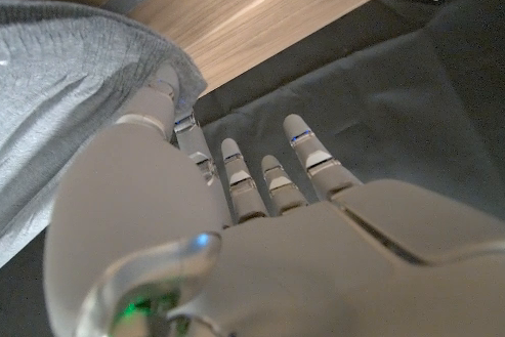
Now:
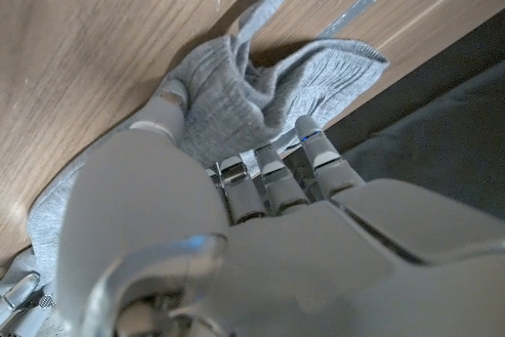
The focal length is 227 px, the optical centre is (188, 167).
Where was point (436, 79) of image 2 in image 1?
[287, 68]
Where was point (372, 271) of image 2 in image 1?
on the gripper
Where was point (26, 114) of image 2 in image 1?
out of view
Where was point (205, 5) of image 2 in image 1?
out of view
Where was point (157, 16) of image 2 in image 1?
out of view
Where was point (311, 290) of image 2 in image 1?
on the gripper
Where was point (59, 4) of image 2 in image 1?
out of view
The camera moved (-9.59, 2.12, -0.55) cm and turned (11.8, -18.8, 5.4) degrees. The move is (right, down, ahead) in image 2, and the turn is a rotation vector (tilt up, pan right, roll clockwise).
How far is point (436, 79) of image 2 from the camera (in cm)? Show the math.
Same point in image 1: (287, 68)
Lens distortion: small, but non-square pixels can throw off triangulation
Depth ≈ 32.7 cm
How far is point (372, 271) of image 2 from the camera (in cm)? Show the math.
Same point in image 1: it moves with the camera, so can't triangulate
Depth ≈ 5.2 cm
